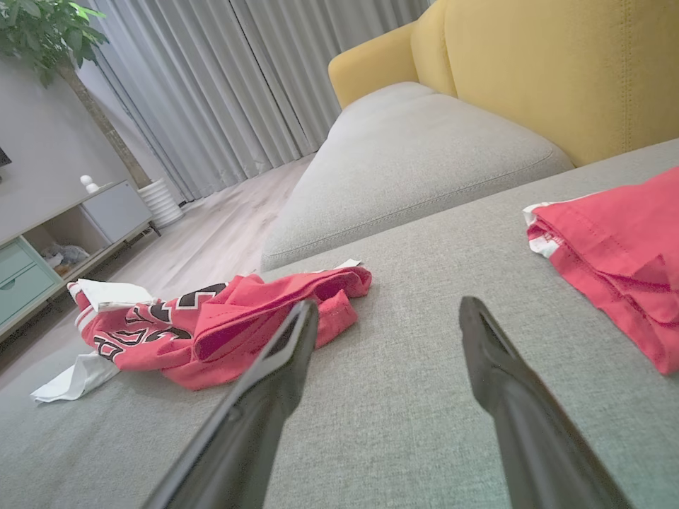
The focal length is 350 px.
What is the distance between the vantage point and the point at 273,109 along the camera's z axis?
3569 mm

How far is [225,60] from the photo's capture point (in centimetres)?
341.1

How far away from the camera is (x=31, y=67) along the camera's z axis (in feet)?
9.296

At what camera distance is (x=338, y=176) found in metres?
0.742

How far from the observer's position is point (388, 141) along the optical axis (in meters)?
0.839

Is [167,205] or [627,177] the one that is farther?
[167,205]

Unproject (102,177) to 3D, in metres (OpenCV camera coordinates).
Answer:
(-1.917, -0.617, 3.125)

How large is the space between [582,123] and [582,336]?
0.476 m

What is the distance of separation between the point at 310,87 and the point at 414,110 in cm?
260.2

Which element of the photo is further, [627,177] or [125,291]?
[125,291]

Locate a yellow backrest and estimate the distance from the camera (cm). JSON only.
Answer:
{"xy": [602, 63], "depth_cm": 42.7}

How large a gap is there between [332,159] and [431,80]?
46.97 inches

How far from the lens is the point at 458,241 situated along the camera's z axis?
0.296 metres

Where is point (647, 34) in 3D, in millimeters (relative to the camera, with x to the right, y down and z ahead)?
(359, -262, 375)

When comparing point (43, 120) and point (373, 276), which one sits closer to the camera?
point (373, 276)

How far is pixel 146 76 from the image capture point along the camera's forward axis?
3515 mm

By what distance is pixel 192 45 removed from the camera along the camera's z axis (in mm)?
3380

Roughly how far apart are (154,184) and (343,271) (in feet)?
11.098
